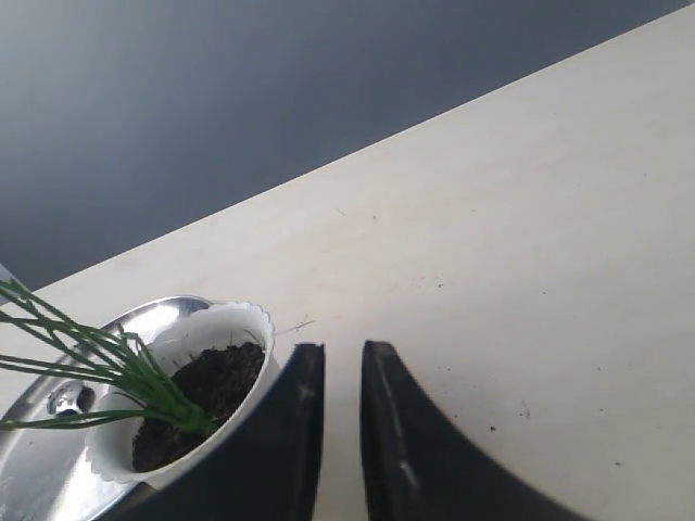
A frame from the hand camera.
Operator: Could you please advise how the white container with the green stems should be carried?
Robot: Gently, keeping it upright
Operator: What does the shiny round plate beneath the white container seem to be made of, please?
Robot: It seems to be made of metal.
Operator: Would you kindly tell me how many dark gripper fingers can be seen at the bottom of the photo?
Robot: There are two dark gripper fingers.
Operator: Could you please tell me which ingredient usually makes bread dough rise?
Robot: Yeast
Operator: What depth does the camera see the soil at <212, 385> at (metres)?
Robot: 0.342 meters
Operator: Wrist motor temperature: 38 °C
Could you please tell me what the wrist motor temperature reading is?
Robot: The wrist motor temperature is 38 °C.
